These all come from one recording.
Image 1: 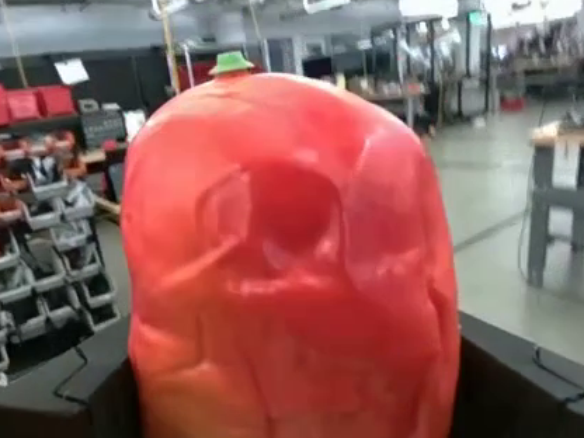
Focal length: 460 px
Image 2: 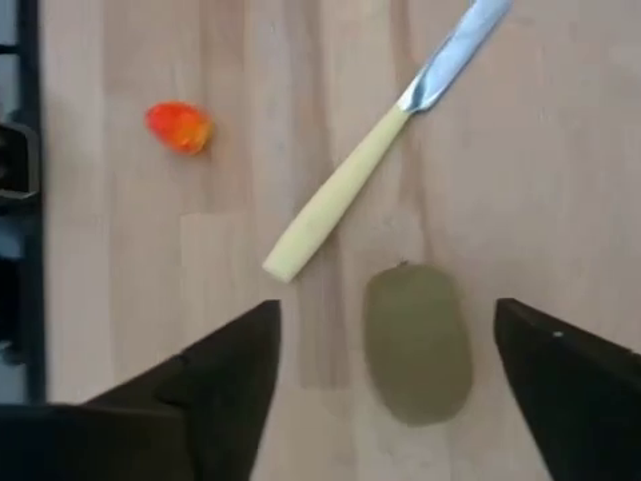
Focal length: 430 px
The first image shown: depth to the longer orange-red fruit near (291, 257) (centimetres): 7.0
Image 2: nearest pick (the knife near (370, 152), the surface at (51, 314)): knife near (370, 152)
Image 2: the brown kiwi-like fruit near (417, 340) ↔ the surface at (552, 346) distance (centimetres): 9.9
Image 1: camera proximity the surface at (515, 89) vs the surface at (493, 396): surface at (493, 396)
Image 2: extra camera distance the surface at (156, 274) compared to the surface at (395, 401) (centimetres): 8.1
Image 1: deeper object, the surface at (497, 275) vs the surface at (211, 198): surface at (497, 275)
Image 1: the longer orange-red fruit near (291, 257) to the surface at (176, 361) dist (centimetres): 2.5
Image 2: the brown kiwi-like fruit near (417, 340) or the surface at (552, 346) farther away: brown kiwi-like fruit near (417, 340)
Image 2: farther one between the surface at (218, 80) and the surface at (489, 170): surface at (218, 80)
